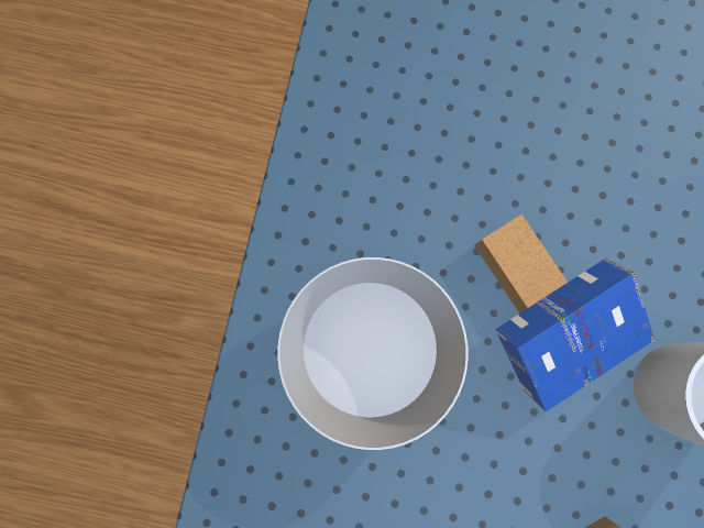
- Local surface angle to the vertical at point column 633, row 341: 58°
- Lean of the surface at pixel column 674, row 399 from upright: 1°
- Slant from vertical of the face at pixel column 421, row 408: 10°
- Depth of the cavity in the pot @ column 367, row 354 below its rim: 0.07 m
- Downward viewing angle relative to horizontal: 83°
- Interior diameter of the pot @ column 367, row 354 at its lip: 0.14 m
